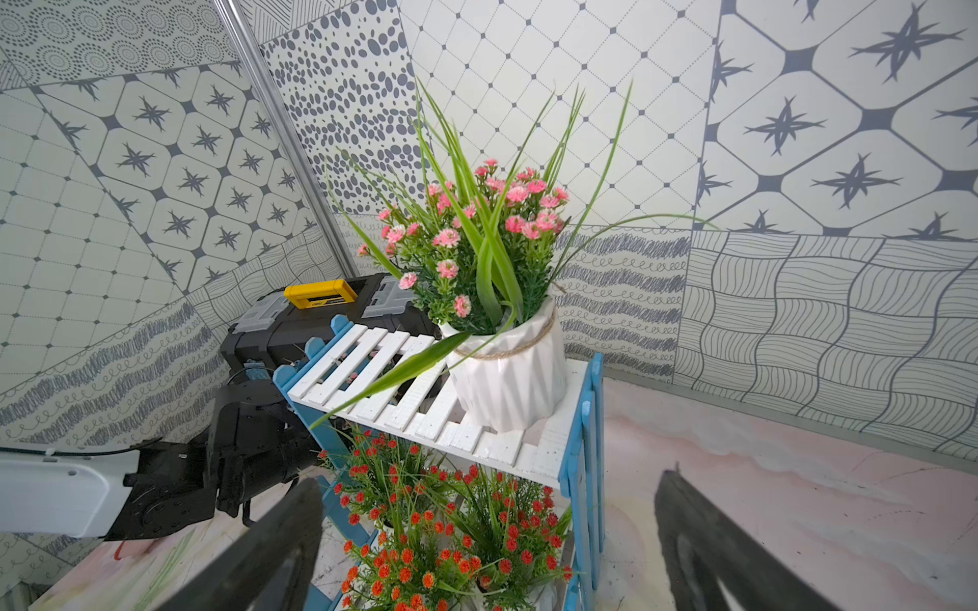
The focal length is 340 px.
Report the distance the pink plant at <446, 266> lies ahead of the fingertips along the gripper's heading. (Unit: millimeters) Leave out the unit.
91

Is the pink plant at <446, 266> sitting left or right of the fingertips?
left

Up or down, and how much, to bring the fingers in line with the pink plant at <446, 266> in the wrist camera picture? (Unit: millimeters)
28 up

